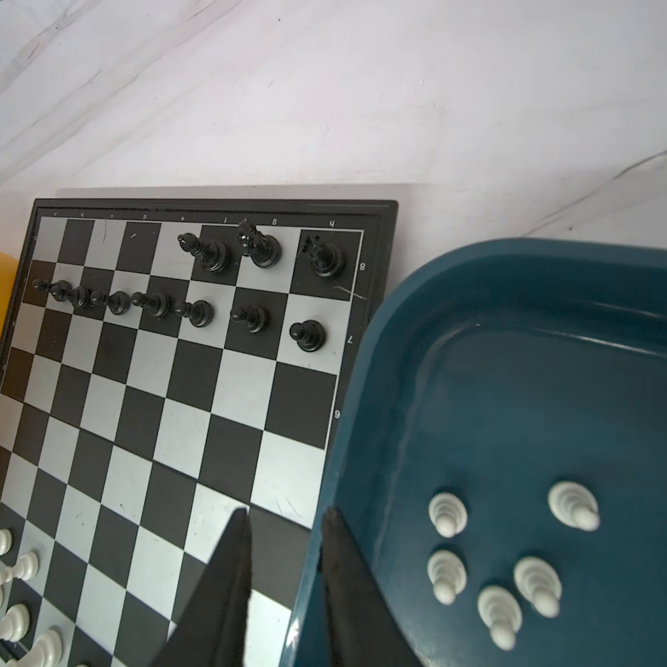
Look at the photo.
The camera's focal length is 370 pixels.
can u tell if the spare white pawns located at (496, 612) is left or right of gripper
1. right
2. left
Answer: 1.
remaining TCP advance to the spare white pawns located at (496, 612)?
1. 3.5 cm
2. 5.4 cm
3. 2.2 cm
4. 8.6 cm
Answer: 3.
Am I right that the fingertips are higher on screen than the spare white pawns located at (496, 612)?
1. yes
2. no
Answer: 1.
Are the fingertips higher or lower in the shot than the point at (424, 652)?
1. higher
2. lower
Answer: 1.
